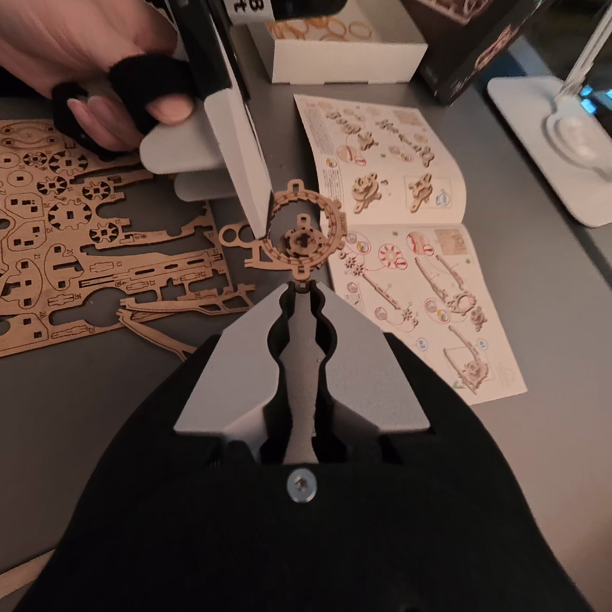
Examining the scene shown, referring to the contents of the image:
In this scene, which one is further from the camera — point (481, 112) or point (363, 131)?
point (481, 112)

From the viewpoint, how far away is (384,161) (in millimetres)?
224

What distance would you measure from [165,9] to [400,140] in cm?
19.7

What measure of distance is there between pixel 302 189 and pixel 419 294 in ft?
0.423

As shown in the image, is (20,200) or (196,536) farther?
(20,200)

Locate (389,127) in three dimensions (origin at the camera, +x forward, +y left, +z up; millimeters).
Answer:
(252, -83, 176)

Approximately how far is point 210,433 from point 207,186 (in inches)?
5.82

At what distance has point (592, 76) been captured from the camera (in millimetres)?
2165

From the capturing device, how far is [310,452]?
0.509 ft

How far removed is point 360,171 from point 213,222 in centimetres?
12.6

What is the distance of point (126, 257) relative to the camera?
16.6 centimetres

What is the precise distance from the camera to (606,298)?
25.6cm

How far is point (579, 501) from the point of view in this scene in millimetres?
182

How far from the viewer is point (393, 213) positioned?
0.727ft

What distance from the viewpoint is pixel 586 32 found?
2427 mm

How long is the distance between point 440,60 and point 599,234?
0.257 meters

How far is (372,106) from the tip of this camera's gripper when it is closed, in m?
0.235

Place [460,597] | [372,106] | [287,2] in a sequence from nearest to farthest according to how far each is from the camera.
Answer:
[460,597], [287,2], [372,106]

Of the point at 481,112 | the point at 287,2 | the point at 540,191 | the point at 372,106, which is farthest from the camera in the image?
the point at 481,112

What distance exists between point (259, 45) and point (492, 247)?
0.970 ft

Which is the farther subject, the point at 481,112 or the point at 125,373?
the point at 481,112

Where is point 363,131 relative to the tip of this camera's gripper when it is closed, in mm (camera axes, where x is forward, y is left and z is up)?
(86, -55, 149)

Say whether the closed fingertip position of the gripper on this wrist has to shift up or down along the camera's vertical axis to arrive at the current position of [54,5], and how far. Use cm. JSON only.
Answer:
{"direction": "up", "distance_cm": 12.2}

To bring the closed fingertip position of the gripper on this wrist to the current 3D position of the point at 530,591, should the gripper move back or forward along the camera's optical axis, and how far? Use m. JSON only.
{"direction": "back", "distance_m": 0.115}

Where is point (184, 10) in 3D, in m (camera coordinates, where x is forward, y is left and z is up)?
(0.108, 0.051, 0.124)

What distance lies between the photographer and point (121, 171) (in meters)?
0.188

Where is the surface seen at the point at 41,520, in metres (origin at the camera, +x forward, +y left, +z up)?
(0.121, 0.124, -0.101)
